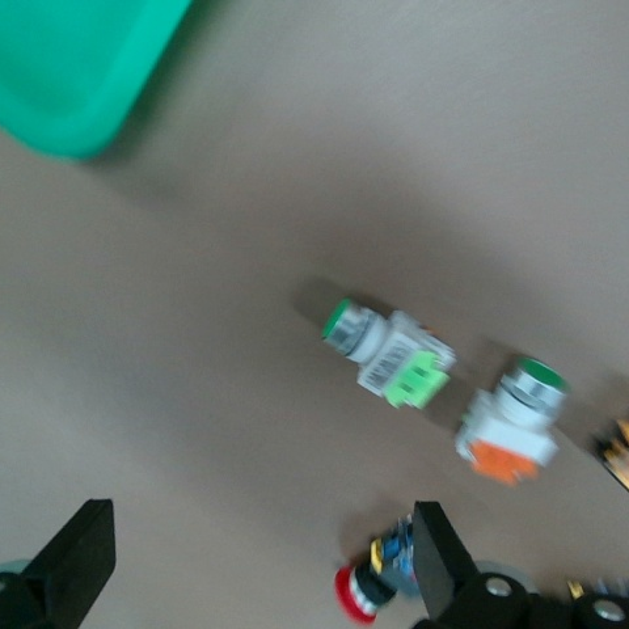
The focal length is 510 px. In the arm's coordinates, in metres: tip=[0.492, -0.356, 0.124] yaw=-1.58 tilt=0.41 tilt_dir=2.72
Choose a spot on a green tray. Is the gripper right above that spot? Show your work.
Green tray: pixel (55, 68)
Going straight down, the gripper lands at: (319, 325)
Error right in the image: about -0.128 m
Error up in the image: about 0.131 m
Image right, in the arm's axes = (cos(yaw), sin(yaw)) = (cos(-1.58), sin(-1.58)) = (-0.009, -1.000)
Image up, in the arm's axes = (-sin(yaw), cos(yaw)) = (1.000, -0.009)
Move = error right * image right + error up * image up = -0.128 * (-0.009, -1.000) + 0.131 * (1.000, -0.009) = (0.132, 0.127) m
Goal = tip + move = (0.492, -0.356) + (0.132, 0.127) = (0.624, -0.229) m
Distance to move = sqrt(0.132^2 + 0.127^2) = 0.183 m
Lined up (within 0.02 m)? 0.183 >= 0.02, so no
